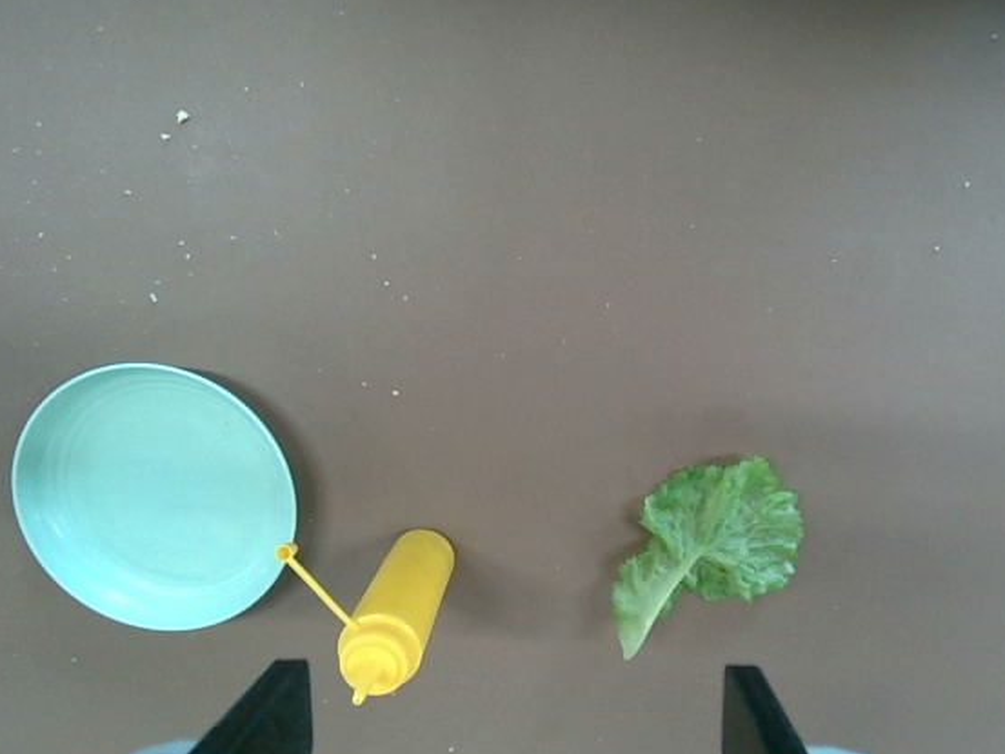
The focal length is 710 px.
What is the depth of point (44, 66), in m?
0.454
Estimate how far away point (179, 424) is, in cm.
50.0
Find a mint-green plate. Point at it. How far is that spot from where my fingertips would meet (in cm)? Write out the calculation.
Where the fingertips would meet: at (523, 680), depth ≈ 16.4 cm
Mint-green plate: at (155, 489), depth ≈ 51.2 cm
Ahead = object depth − fingertip depth = 51.2 − 16.4 = 34.8 cm
Right of the fingertips ≈ -29.3 cm
Down from the fingertips ≈ -1.2 cm
Distance = √(ahead² + right² + down²) = √(34.8² + (-29.3)² + (-1.2)²) = 45.5 cm
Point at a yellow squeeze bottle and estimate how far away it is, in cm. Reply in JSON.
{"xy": [386, 634], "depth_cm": 38.4}
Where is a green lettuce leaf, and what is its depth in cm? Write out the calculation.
Pixel: (724, 525)
Edges: (614, 584), (796, 498)
Span in pixels = √((796 − 614)² + (584 − 498)²) = 201 px
Actual span ≈ 14.8 cm
Depth = focal length × actual span ÷ span in pixels = 710 × 14.8 ÷ 201 = 52.3 cm
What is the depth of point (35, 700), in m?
0.553
